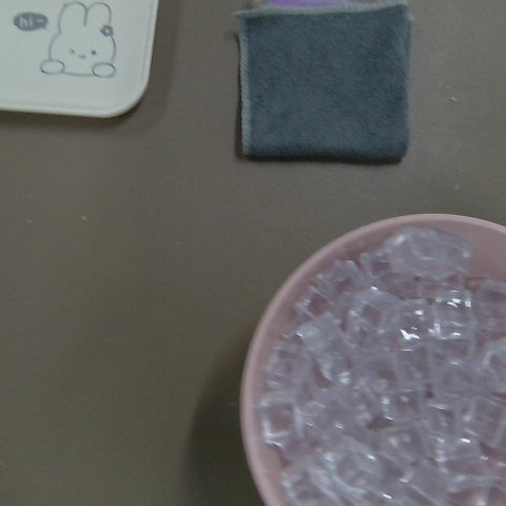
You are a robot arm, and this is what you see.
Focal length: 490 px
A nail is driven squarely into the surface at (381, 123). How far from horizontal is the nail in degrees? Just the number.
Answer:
81
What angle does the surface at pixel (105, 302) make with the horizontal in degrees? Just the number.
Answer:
0
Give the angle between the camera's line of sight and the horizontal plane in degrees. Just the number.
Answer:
83
